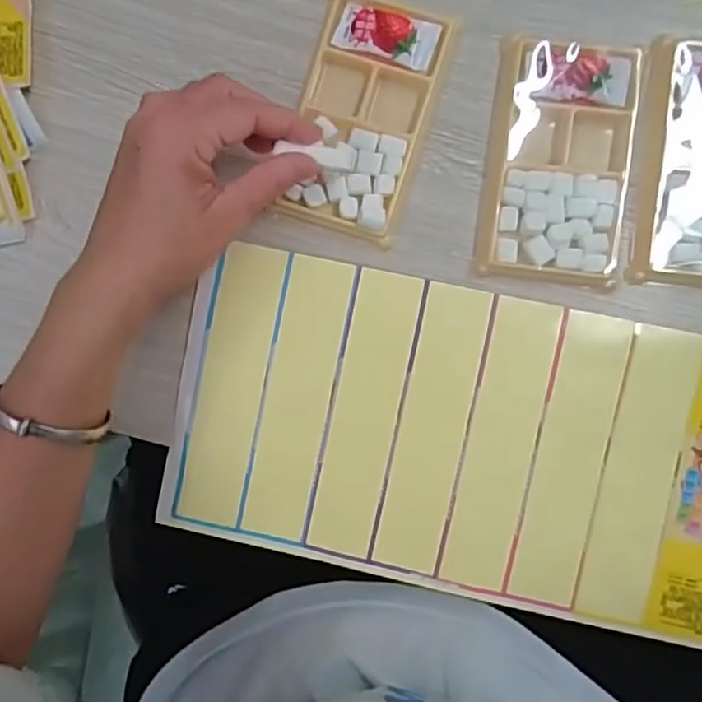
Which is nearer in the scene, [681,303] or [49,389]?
[49,389]

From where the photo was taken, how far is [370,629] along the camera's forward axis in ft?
1.159

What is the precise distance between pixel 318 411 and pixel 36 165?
0.226 metres

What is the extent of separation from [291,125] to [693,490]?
299mm

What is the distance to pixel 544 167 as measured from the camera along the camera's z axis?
35.8 centimetres

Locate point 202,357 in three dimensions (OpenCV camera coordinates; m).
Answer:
(-0.089, 0.004, 0.375)

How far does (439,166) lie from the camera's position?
1.206 feet

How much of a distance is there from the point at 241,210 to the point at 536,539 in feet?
0.815

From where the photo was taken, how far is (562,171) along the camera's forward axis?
1.161 feet

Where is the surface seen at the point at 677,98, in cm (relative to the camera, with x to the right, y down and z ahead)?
(17.9, -13.9, 34.6)

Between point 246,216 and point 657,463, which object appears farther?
point 657,463

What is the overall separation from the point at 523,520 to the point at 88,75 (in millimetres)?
368

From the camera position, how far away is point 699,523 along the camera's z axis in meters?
0.370

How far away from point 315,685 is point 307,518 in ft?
0.285

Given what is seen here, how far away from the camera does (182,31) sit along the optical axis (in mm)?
373

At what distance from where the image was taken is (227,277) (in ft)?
1.215

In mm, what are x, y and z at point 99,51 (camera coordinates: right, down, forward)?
(-152, -181, 371)

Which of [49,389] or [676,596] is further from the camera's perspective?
[676,596]

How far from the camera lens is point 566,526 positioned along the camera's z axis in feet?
1.225

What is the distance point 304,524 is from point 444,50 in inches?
11.33

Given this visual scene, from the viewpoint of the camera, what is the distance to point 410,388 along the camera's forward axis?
0.369m
